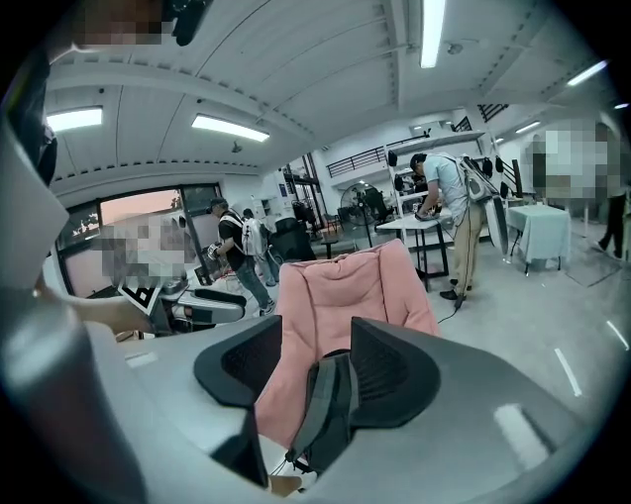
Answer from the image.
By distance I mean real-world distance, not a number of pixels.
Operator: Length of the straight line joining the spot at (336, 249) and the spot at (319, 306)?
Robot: Around 2.81 meters.
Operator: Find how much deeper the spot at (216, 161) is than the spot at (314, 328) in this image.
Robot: Around 1.98 meters.
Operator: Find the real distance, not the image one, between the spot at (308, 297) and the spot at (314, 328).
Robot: Around 0.15 meters.
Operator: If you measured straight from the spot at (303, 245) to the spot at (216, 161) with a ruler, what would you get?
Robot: Around 2.96 meters.
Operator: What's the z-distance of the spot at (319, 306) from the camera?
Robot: Around 0.72 meters.
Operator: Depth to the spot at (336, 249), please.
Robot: Around 3.47 meters.
